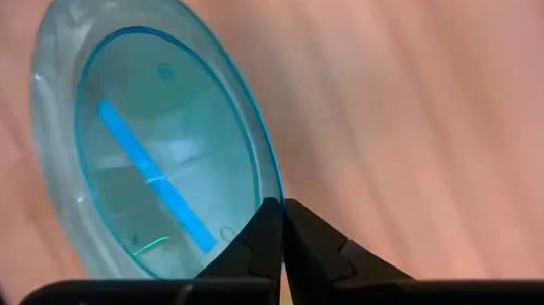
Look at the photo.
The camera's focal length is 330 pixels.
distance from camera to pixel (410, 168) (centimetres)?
18.1 centimetres.
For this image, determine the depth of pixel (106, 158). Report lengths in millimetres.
135 millimetres.
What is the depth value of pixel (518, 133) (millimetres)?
159 millimetres.
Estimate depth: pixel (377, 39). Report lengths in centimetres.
17.0 centimetres.
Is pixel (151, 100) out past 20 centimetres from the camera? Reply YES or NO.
NO.
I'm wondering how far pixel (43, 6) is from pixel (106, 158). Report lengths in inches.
7.7 inches.
